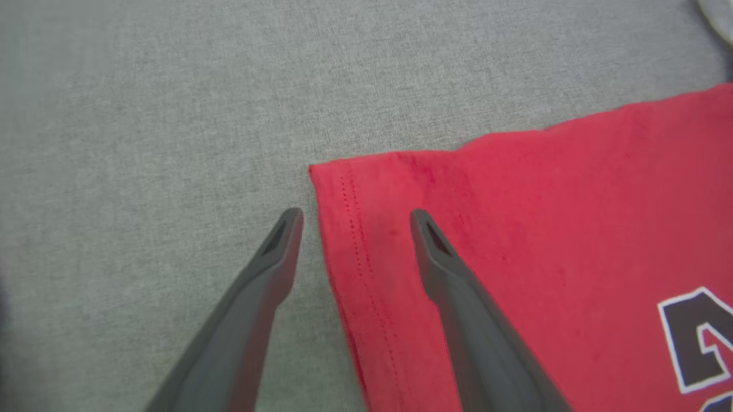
camera-to-spot at pixel (228, 243) distance = 12.5 centimetres
the spot at pixel (618, 274) camera range = 12.7 centimetres
straight-line distance the spot at pixel (669, 203) to the spot at pixel (460, 173) = 10.9 centimetres
the spot at pixel (669, 203) depth (from camera) = 13.4 centimetres
the spot at pixel (179, 90) depth estimate = 14.3 centimetres
